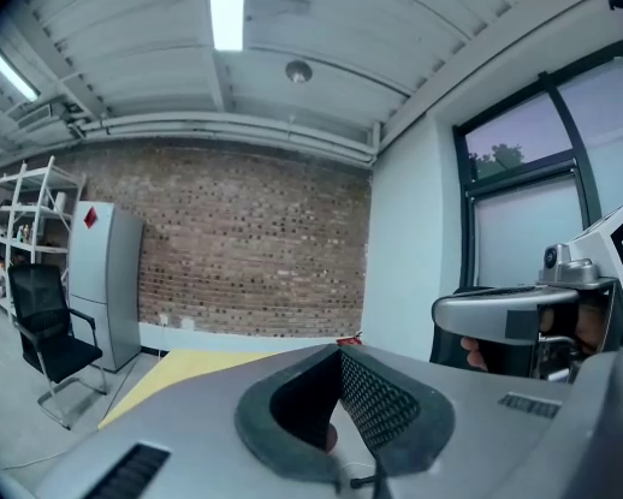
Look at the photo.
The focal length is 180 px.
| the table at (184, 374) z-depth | 0.54 meters. |
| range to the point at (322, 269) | 2.02 meters. |
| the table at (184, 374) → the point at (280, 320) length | 1.39 meters. |
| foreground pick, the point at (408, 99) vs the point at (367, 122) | The point at (408, 99). |
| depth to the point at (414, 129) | 1.42 meters. |
